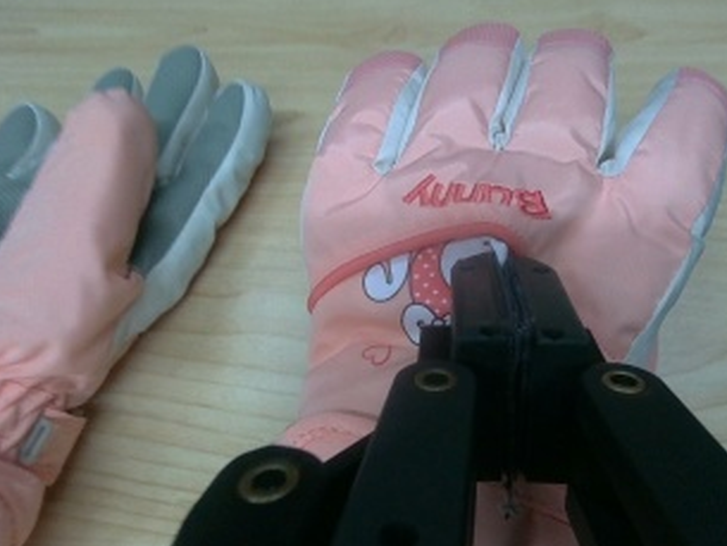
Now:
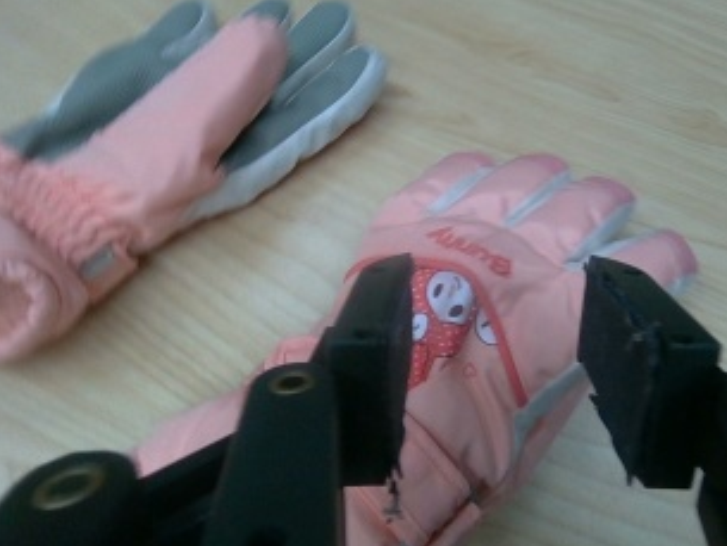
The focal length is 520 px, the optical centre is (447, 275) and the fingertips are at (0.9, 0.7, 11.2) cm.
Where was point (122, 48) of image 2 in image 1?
out of view
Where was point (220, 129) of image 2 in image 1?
[114, 228]
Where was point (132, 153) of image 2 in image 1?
[21, 299]
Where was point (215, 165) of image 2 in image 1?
[126, 271]
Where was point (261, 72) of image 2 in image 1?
[133, 149]
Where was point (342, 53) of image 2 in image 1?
[212, 99]
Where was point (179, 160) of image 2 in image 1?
[82, 283]
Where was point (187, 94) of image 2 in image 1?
[57, 206]
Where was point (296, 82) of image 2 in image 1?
[177, 147]
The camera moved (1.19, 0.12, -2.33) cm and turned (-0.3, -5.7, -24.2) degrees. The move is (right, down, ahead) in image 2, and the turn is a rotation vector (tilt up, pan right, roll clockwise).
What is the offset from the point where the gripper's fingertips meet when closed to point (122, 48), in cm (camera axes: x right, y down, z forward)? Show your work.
Match in image 1: out of view, so can't triangulate
Estimated depth ≈ 22.4 cm
Right of the camera ≈ -14.1 cm
Down from the camera ≈ -9.9 cm
From the fingertips = (right, down, depth) - fingertips = (-14.1, -9.9, 22.4) - (0.9, 0.7, 11.2) = (-15.0, -10.6, 11.2) cm
Between the fingers? no
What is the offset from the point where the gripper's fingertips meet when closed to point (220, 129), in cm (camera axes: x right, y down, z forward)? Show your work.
Match in image 1: (114, 228)
Lens distortion: small
Corrected for the turn = (114, 228) rotated by (0.3, 5.7, 24.2) degrees = (227, 113)
Parallax in y = 113 - 129 = -16 px
Pixels from centre = 113 - 275 = -162 px
Depth = (focal length × move down - pixels from centre × move ahead) / parallax = (520 × 0.12 - (-162) × (-2.33)) / (-16) = (62.4 - 377.46) / (-16) = -315.06 / (-16) = 19.7 cm
Right of the camera = (x - centre x) × depth / focal length = (220 - 447) × 19.7 / 520 = -8.6 cm
Down from the camera = (y - centre y) × depth / focal length = (129 - 275) × 19.7 / 520 = -5.5 cm
From the fingertips = (right, down, depth) - fingertips = (-8.6, -5.5, 19.7) - (0.9, 0.7, 11.2) = (-9.5, -6.2, 8.5) cm
Between the fingers? no
